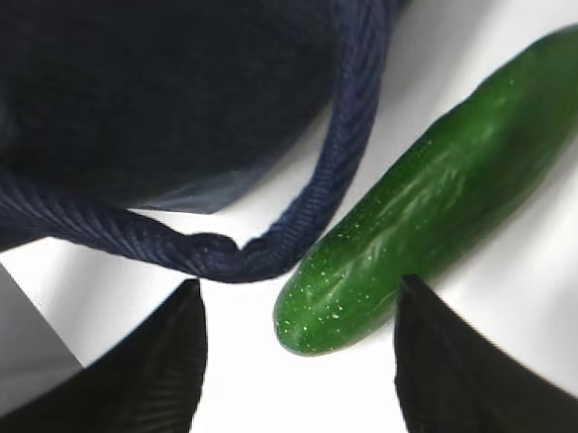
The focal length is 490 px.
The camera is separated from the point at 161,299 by 33.3 centimeters.
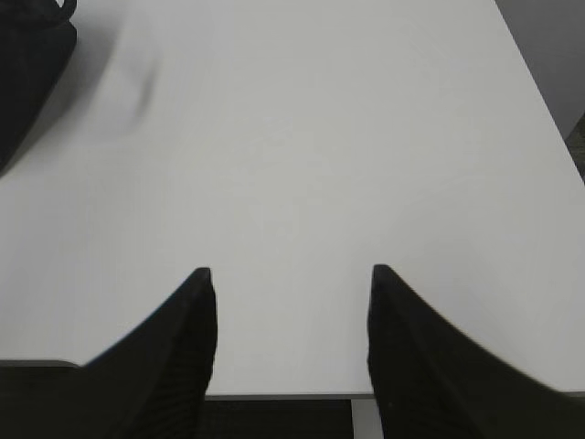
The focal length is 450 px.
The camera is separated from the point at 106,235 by 36.5 centimeters.
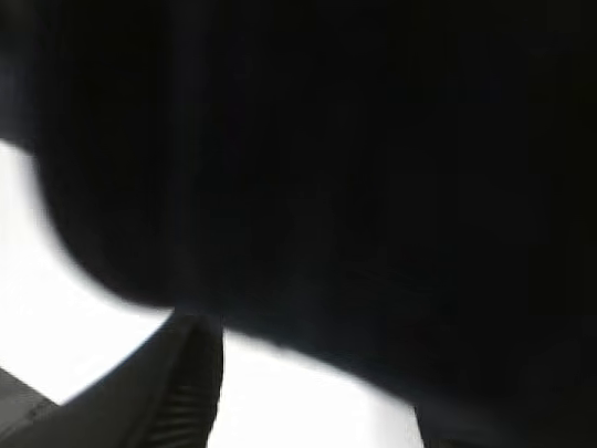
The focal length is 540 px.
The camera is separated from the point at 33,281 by 25.7 centimeters.
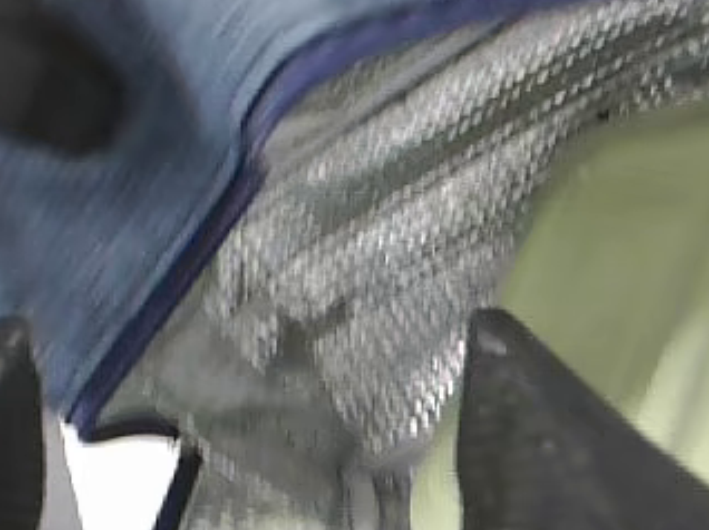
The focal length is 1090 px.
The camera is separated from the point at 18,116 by 17.1 centimeters.
